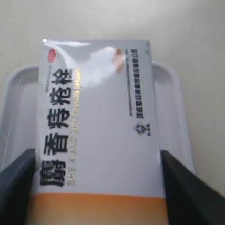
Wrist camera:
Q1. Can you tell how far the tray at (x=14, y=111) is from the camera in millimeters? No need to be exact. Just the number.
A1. 279

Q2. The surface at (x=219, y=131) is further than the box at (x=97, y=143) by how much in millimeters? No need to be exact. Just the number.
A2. 165

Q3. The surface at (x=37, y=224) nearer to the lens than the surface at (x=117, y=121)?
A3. Yes.

